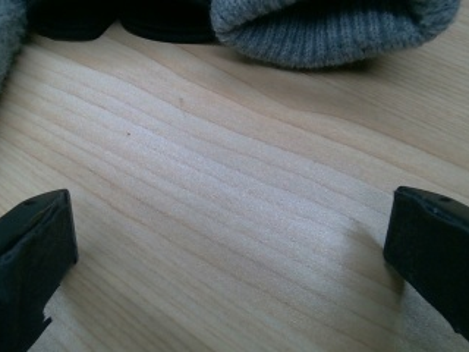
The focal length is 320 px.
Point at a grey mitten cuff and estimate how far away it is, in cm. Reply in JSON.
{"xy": [292, 33], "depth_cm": 11.9}
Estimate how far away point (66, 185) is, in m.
0.11
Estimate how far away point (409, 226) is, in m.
0.08
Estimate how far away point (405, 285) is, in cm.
9.3
